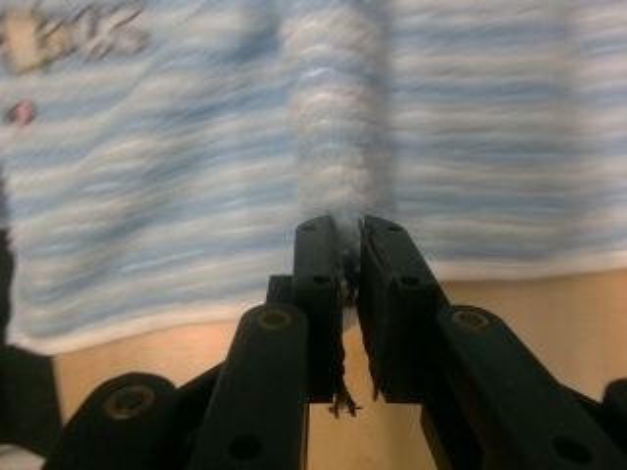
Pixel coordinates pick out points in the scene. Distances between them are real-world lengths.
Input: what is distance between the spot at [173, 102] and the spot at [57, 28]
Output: Around 6.0 cm.
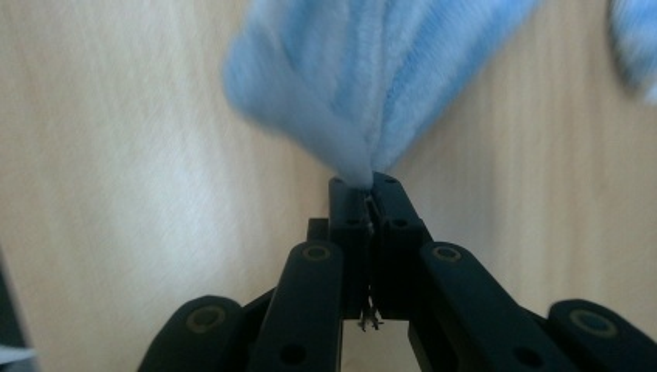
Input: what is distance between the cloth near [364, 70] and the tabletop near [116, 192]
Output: Around 10.6 cm.
